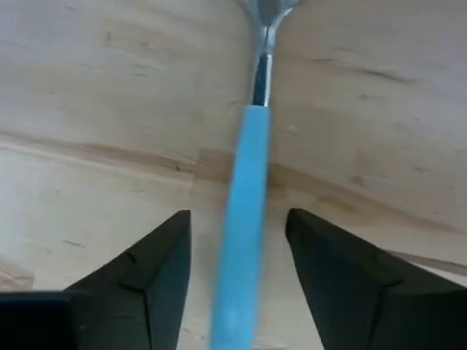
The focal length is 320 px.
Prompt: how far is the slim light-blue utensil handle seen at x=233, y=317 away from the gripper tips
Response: 3.0 centimetres

